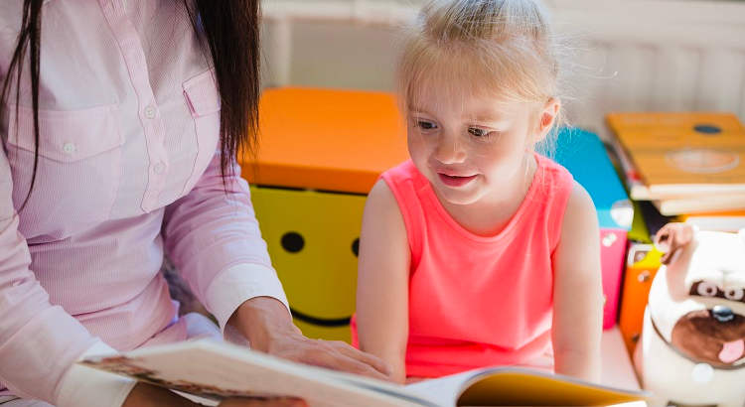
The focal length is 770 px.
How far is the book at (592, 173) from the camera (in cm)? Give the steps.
Edges: (561, 129), (631, 228)
Physical size ≈ 21.6 cm
Size in pixels = √((631 − 561)² + (228 − 129)²) = 121 px
Depth = focal length × physical size ÷ size in pixels = 770 × 21.6 ÷ 121 = 137.5 cm
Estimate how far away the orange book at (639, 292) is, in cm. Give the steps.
Edges: (649, 243), (629, 355)
Physical size ≈ 19.1 cm
Size in pixels = √((649 − 629)² + (355 − 243)²) = 114 px
Depth = focal length × physical size ÷ size in pixels = 770 × 19.1 ÷ 114 = 129.0 cm
